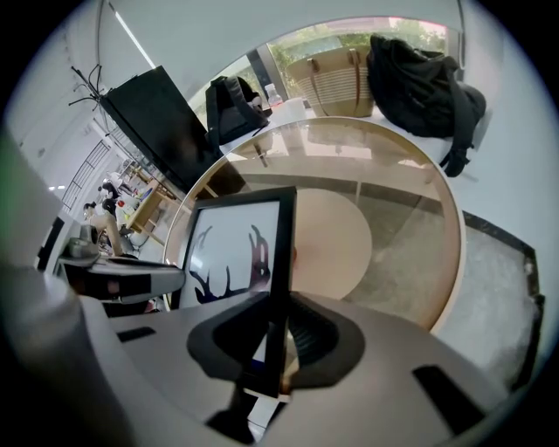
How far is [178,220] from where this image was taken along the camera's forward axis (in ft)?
1.030

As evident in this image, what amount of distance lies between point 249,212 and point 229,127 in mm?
745

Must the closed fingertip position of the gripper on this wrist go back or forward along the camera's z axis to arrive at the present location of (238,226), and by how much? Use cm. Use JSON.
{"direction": "forward", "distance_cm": 3.2}

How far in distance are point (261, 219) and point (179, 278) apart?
0.409ft

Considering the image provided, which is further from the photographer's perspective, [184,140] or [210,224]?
[184,140]

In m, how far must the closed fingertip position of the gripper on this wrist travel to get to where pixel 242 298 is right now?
0.028

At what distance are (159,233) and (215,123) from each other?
147.2 cm

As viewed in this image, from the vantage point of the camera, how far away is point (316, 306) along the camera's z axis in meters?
0.078

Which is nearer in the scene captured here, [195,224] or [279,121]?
[195,224]

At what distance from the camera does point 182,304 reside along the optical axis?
126 mm

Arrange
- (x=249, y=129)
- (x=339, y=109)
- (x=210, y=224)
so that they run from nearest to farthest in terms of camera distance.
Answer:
(x=210, y=224)
(x=339, y=109)
(x=249, y=129)

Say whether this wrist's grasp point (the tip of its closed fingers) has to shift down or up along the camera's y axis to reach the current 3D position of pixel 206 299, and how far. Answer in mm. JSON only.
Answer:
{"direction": "down", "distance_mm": 30}

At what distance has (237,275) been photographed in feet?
0.405

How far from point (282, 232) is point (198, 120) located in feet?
3.111

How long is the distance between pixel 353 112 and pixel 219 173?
21.28 inches

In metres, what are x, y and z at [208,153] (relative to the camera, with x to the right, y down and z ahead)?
(-0.466, -0.460, 0.731)

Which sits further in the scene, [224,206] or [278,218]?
[224,206]

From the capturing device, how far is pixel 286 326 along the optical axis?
0.099 meters

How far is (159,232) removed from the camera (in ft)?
4.225

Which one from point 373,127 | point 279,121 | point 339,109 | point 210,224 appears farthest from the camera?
point 279,121

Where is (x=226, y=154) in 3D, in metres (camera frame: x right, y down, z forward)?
(-0.185, -0.238, 0.405)

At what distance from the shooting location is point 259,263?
0.398 feet

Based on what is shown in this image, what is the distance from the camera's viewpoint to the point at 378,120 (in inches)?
13.59

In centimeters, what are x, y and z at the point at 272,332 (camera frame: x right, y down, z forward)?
(-0.8, 9.6, 9.9)

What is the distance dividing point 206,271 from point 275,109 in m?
0.695

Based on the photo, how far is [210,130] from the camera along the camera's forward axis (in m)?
0.602

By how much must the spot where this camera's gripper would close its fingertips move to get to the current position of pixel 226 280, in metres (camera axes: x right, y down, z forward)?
(-0.048, 0.005, 0.018)
